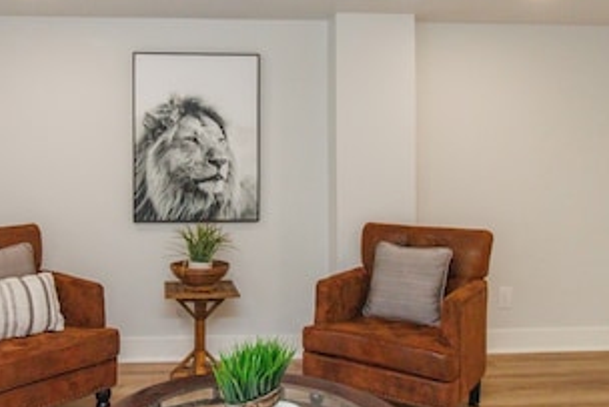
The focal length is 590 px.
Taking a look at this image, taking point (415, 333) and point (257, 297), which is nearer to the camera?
point (415, 333)

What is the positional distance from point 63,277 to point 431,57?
278 cm

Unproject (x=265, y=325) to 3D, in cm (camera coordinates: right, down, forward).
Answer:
(-28, 81, 399)

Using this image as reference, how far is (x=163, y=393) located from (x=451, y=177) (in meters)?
2.70

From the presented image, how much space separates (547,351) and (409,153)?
1.72 meters

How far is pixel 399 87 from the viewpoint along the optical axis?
3828mm

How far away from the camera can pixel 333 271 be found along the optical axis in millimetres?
3901

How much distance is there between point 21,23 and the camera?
348 cm

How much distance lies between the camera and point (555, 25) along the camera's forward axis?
4.27 m

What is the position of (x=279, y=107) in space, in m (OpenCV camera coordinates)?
(-0.18, -0.65, 3.92)

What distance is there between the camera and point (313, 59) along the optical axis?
3944 mm

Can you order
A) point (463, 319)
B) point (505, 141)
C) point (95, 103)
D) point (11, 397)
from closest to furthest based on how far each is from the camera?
point (11, 397) < point (463, 319) < point (95, 103) < point (505, 141)

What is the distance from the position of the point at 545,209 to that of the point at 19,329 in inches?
137

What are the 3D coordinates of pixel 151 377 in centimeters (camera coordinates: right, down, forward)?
(-94, 106, 353)

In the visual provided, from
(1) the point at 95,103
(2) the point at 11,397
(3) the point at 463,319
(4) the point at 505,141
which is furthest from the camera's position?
(4) the point at 505,141

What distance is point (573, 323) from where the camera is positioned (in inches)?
176

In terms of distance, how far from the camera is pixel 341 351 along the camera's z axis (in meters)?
3.04

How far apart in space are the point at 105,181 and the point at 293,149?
1269 mm

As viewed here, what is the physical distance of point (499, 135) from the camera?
4263 millimetres

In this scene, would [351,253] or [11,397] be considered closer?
[11,397]

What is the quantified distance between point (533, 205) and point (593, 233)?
1.58 ft

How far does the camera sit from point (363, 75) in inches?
148
